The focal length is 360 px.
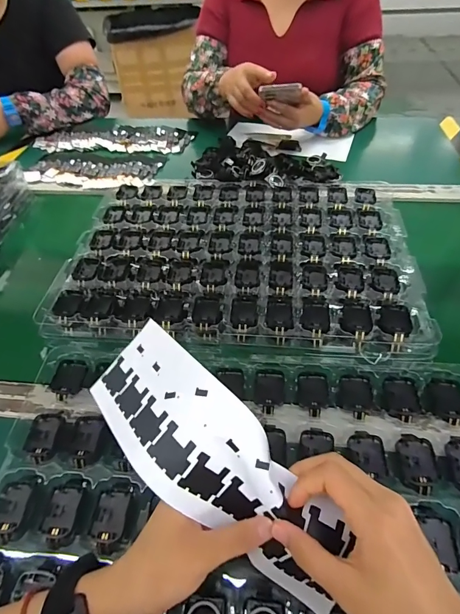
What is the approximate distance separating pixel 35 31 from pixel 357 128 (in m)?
0.876

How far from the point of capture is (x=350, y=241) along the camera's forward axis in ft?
1.709

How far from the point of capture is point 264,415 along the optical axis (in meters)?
0.381

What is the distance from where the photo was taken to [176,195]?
0.620 m

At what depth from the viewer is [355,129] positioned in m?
0.779

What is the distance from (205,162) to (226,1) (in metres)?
0.388

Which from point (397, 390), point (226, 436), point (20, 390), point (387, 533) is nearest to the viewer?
point (387, 533)

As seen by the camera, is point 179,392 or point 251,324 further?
point 251,324

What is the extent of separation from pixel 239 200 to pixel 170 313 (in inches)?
10.11

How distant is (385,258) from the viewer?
0.495 metres

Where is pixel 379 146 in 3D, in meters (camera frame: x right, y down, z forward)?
(0.385, -0.413, 0.889)

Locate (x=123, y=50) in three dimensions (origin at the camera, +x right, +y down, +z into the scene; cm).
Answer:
(-64.6, -155.8, 210.5)

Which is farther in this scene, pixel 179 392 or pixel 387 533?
pixel 179 392

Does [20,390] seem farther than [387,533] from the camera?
Yes

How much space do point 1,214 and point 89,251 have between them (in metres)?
0.238

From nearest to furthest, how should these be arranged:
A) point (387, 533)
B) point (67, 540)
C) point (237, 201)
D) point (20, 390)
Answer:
point (387, 533)
point (67, 540)
point (20, 390)
point (237, 201)

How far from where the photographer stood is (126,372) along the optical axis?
326 millimetres

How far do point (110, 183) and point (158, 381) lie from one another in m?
0.538

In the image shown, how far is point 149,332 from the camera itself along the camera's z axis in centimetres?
33.5

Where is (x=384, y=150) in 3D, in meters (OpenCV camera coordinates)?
(0.396, -0.402, 0.885)

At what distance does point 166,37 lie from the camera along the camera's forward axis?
6.944ft

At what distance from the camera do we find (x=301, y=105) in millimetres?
686

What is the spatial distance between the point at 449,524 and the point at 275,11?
93.8 cm
